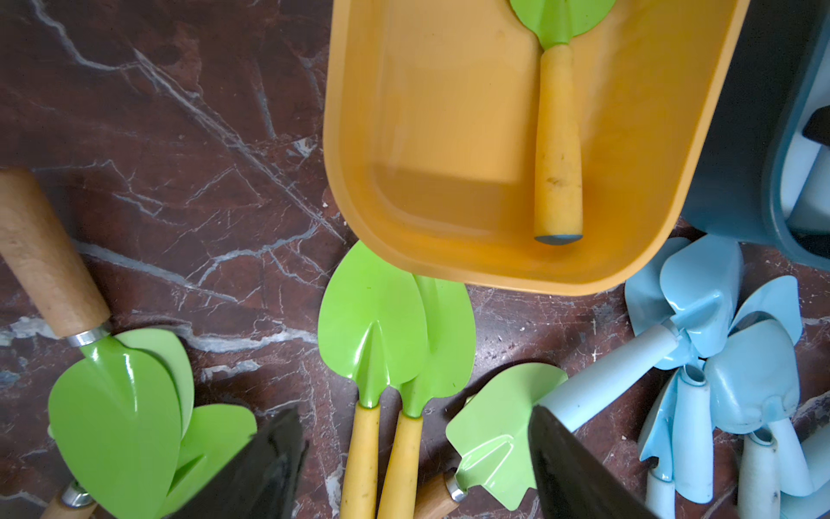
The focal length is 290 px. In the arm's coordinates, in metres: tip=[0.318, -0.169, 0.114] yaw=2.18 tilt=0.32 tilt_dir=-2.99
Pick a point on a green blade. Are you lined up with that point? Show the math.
Green blade: pixel (373, 319)
Going straight down, the gripper lands at: (392, 314)
Error right in the picture ≈ -0.013 m
Error up in the picture ≈ -0.004 m
Picture right, in the arm's axes = (cos(yaw), sin(yaw)) = (cos(2.18), sin(2.18)) = (-0.572, 0.820)
Picture up, in the arm's axes = (-sin(yaw), cos(yaw)) = (-0.820, -0.572)
Move = error right · picture right + error up · picture up = -0.013 · (-0.572, 0.820) + (-0.004) · (-0.820, -0.572) = (0.011, -0.008) m
New position = tip + move = (0.318, -0.169) + (0.011, -0.008) = (0.329, -0.177) m
Distance to move = √(0.011² + (-0.008)²) = 0.014 m
Lined up (within 0.02 m)? 0.014 < 0.02, so yes
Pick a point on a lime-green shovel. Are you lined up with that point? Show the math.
Lime-green shovel: pixel (557, 20)
Going straight down, the gripper lands at: (392, 314)
Error right in the picture ≈ 0.096 m
Error up in the picture ≈ 0.160 m
Picture right, in the arm's axes = (cos(yaw), sin(yaw)) = (cos(2.18), sin(2.18)) = (-0.572, 0.820)
Picture up, in the arm's axes = (-sin(yaw), cos(yaw)) = (-0.820, -0.572)
Move = error right · picture right + error up · picture up = 0.096 · (-0.572, 0.820) + 0.160 · (-0.820, -0.572) = (-0.186, -0.013) m
New position = tip + move = (0.318, -0.169) + (-0.186, -0.013) = (0.132, -0.182) m
Distance to move = √((-0.186)² + (-0.013)²) = 0.186 m
Lined up (within 0.02 m)? 0.186 ≥ 0.02, so no
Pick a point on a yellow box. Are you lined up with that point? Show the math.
Yellow box: pixel (433, 87)
Going straight down, the gripper lands at: (392, 314)
Error right in the picture ≈ 0.027 m
Error up in the picture ≈ 0.128 m
Picture right, in the arm's axes = (cos(yaw), sin(yaw)) = (cos(2.18), sin(2.18)) = (-0.572, 0.820)
Picture up, in the arm's axes = (-sin(yaw), cos(yaw)) = (-0.820, -0.572)
Move = error right · picture right + error up · picture up = 0.027 · (-0.572, 0.820) + 0.128 · (-0.820, -0.572) = (-0.120, -0.051) m
New position = tip + move = (0.318, -0.169) + (-0.120, -0.051) = (0.198, -0.220) m
Distance to move = √((-0.120)² + (-0.051)²) = 0.130 m
Lined up (within 0.02 m)? 0.130 ≥ 0.02, so no
